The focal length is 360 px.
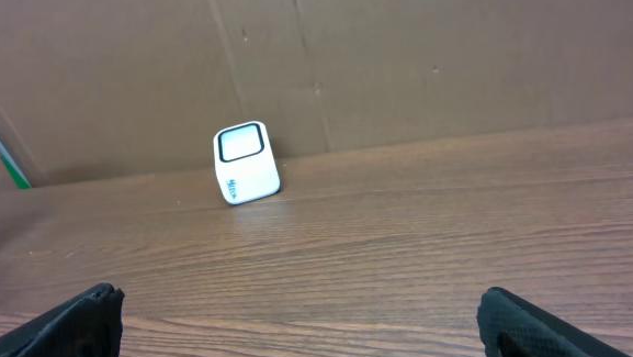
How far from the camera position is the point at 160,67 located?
0.656m

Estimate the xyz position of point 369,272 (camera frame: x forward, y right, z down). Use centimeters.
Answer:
(36.1, 5.3, 9.5)

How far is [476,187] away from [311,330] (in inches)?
10.90

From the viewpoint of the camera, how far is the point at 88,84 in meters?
0.714

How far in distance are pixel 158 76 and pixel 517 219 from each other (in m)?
0.634

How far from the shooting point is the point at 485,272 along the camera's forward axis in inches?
12.96

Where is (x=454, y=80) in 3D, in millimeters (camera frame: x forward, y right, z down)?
(554, 215, -152)

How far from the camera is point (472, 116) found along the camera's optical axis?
57.5 centimetres

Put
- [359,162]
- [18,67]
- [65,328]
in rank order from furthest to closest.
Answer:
[18,67]
[359,162]
[65,328]

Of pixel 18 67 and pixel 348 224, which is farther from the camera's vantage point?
pixel 18 67

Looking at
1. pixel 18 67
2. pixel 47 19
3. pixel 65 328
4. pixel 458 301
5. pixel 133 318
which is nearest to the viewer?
pixel 65 328

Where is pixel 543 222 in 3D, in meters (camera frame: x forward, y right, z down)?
(0.371, 0.235, 0.045)

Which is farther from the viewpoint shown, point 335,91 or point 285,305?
point 335,91

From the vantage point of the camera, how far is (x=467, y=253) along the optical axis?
355 mm

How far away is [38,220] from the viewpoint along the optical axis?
67.5 centimetres

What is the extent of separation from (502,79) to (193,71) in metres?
0.521

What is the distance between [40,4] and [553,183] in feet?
2.938

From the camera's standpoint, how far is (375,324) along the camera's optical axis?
0.305 metres

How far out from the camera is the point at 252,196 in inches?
21.47

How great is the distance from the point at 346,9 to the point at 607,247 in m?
0.441

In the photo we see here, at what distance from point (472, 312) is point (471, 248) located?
0.265 feet

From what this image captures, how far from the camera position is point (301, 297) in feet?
1.156

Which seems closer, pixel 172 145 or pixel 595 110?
pixel 595 110
